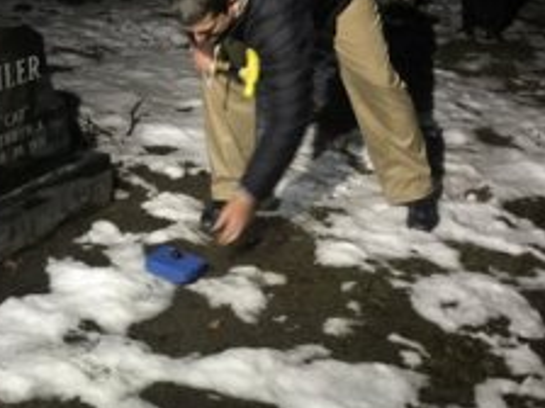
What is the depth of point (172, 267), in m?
4.06
